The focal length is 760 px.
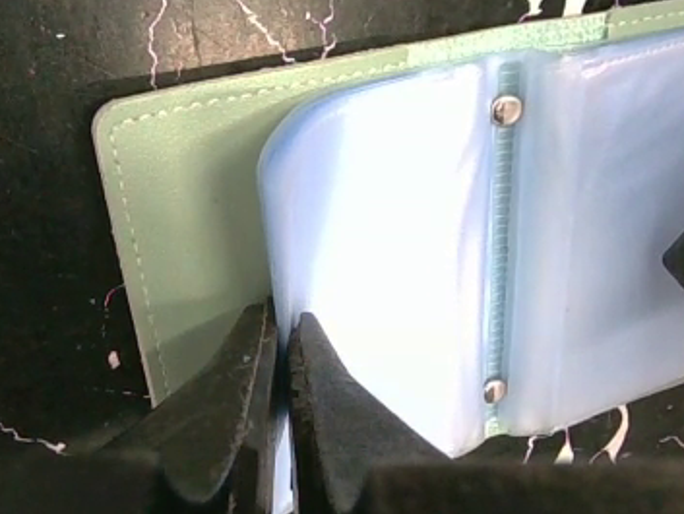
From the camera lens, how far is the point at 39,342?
140 millimetres

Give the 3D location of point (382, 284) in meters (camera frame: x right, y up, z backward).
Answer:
(0.008, -0.006, -0.158)

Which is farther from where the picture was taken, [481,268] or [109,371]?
[481,268]

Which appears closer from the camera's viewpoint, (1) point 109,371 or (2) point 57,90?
(2) point 57,90

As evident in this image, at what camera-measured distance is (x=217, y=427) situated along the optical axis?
0.283 ft

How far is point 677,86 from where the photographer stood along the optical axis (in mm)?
164

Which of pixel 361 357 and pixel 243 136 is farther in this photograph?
pixel 361 357

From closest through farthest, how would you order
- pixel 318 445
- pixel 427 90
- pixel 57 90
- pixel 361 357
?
pixel 318 445 < pixel 57 90 < pixel 427 90 < pixel 361 357

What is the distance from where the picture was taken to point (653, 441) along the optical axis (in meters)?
0.23

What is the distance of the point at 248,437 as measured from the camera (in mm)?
87

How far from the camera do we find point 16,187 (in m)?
0.12

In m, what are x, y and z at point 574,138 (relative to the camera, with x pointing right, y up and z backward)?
(0.047, 0.024, -0.157)

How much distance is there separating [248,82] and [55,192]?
0.127 ft

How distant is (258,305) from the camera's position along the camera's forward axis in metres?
0.15

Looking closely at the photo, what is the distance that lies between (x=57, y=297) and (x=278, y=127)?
5.1 cm

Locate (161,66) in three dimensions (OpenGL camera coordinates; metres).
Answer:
(-0.031, 0.032, -0.126)

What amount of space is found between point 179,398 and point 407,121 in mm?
73

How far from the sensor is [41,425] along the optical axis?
14.8 centimetres

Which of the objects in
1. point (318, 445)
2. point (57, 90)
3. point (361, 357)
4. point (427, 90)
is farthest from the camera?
point (361, 357)

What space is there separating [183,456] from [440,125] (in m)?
0.09

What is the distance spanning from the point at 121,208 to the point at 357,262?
0.05 meters

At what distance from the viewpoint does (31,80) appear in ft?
0.39

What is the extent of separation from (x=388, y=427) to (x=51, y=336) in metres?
0.08
